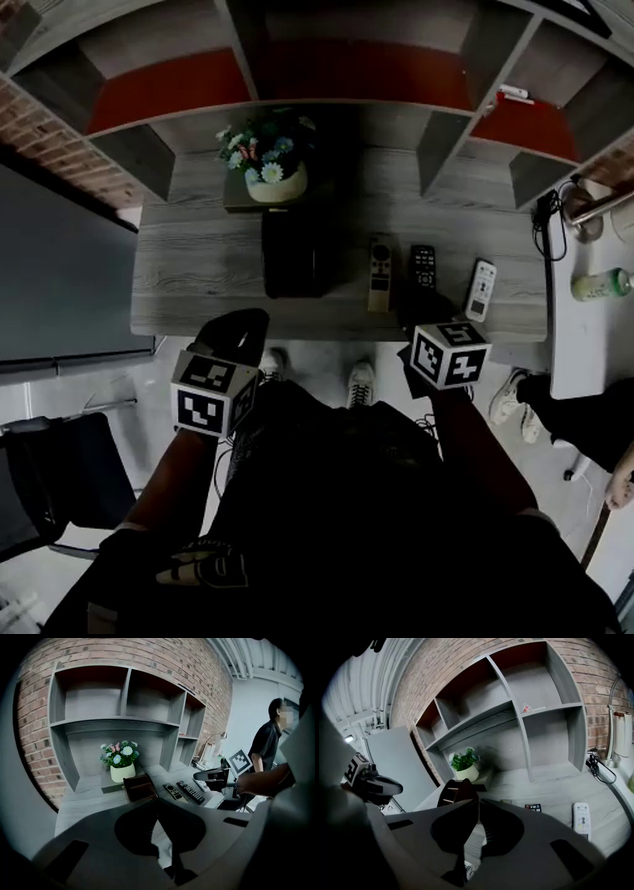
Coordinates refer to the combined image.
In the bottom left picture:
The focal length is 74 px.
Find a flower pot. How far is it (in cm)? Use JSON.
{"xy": [121, 771], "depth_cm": 31.8}
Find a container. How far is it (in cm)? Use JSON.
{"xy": [140, 787], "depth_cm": 26.7}
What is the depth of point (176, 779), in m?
0.505
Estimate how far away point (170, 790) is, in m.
0.382
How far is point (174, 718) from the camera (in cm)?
42.3
